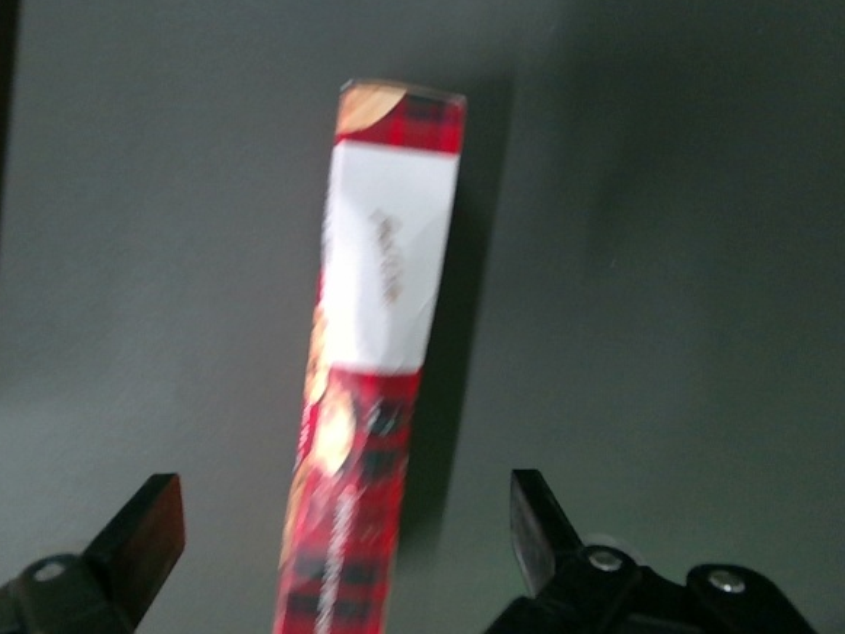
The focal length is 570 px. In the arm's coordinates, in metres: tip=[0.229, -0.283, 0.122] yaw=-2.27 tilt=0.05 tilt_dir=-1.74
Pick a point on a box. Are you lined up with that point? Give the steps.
Box: pixel (375, 416)
Spot straight below the gripper: (345, 404)
Error right in the image ≈ 0.012 m
Error up in the image ≈ -0.006 m
Image right, in the arm's axes = (cos(yaw), sin(yaw)) = (cos(-2.27), sin(-2.27)) = (-0.644, -0.765)
Image up, in the arm's axes = (-sin(yaw), cos(yaw)) = (0.765, -0.644)
Move = error right * image right + error up * image up = 0.012 * (-0.644, -0.765) + (-0.006) * (0.765, -0.644) = (-0.012, -0.005) m
Goal = tip + move = (0.229, -0.283) + (-0.012, -0.005) = (0.217, -0.288) m
Length of the move = sqrt((-0.012)^2 + (-0.005)^2) = 0.013 m
Lined up (within 0.02 m)? 0.013 < 0.02, so yes
